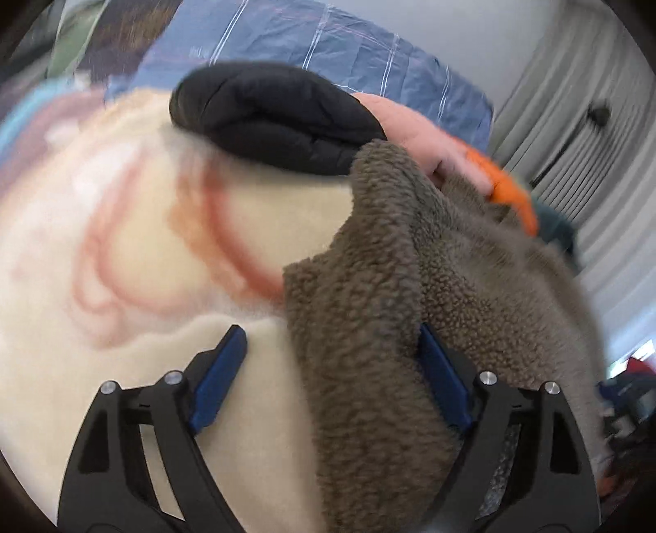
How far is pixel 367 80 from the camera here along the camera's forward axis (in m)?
0.751

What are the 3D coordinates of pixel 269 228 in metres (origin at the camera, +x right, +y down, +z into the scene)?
(-0.043, -0.023, 0.172)

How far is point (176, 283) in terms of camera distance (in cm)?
12.0

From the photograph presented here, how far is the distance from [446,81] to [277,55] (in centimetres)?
76.2

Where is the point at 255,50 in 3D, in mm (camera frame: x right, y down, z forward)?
(-239, -675, 570)

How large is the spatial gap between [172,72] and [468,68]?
4.453 feet

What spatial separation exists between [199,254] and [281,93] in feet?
0.489

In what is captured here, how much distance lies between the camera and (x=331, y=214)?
20.3 cm

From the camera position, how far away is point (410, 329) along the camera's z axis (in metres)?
0.095

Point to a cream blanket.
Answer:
[122,254]

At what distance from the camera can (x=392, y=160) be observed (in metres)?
0.128

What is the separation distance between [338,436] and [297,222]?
147mm

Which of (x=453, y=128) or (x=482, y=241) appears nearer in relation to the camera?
(x=482, y=241)

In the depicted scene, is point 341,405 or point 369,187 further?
point 369,187

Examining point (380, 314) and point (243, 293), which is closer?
point (380, 314)

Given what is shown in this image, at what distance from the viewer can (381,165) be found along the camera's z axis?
125mm

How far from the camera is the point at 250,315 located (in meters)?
0.124

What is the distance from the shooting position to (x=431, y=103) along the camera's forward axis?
86.2cm
